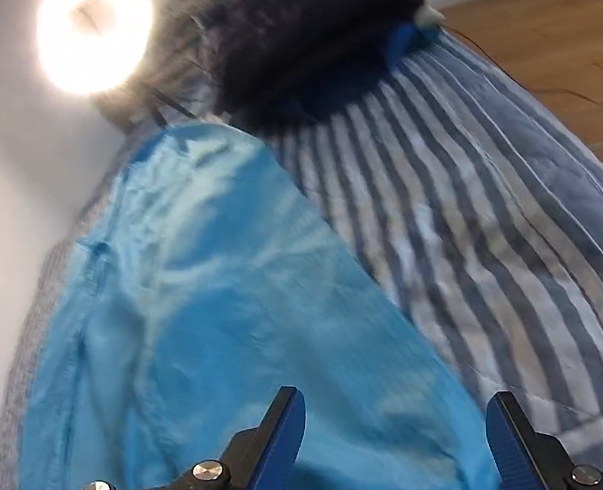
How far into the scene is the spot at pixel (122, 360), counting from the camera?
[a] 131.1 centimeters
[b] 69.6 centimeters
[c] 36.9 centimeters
c
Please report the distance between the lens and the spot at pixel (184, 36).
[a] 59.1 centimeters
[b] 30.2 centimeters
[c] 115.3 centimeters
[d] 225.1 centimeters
c
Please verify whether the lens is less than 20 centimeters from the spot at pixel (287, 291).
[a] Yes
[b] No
b
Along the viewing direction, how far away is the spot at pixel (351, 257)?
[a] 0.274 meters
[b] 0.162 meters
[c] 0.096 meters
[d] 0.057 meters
a
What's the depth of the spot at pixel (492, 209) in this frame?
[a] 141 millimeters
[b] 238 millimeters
b
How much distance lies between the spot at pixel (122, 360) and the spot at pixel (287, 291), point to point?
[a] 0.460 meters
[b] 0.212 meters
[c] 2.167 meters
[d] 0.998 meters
b
